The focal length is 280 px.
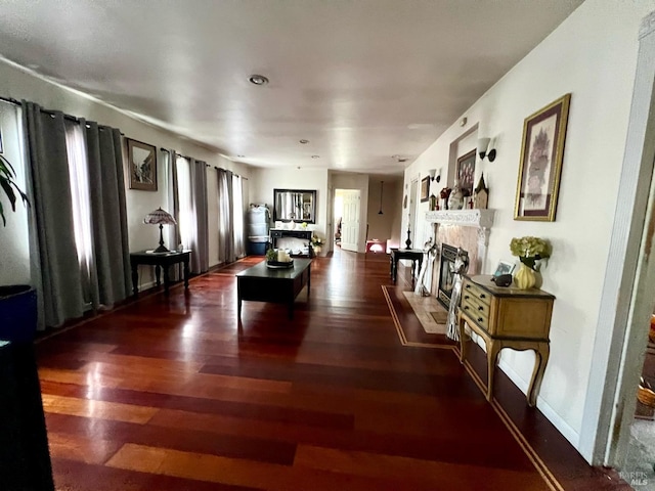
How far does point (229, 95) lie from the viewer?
300cm

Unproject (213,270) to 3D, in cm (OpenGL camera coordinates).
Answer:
(-239, -52, -595)

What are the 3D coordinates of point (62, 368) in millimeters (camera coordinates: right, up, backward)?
(-2072, -966, -2229)

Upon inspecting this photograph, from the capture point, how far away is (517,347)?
1.85 m

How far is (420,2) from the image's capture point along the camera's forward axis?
1.63 m

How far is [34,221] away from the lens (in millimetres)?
2668

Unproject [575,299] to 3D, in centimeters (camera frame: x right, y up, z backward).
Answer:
(144, -31, -165)

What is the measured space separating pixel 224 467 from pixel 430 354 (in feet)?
6.21

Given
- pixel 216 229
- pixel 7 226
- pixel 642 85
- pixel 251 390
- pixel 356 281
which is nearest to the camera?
pixel 642 85

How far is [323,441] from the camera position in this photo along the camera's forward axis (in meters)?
1.61

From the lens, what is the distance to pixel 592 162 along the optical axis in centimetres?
157

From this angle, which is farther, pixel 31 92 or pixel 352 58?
pixel 31 92

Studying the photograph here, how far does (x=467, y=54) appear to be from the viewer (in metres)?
2.16

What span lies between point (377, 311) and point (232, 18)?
324 centimetres

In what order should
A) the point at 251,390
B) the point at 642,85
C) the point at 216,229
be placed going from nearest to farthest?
the point at 642,85 < the point at 251,390 < the point at 216,229

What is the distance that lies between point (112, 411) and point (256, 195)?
274 inches

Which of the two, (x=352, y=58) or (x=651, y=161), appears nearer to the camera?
(x=651, y=161)

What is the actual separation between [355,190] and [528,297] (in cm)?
746

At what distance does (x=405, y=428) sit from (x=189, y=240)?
481cm

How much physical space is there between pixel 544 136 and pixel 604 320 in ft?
4.04

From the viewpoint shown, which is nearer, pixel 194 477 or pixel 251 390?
pixel 194 477

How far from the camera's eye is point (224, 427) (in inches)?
66.6

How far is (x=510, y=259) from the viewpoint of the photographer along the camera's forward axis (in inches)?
91.7
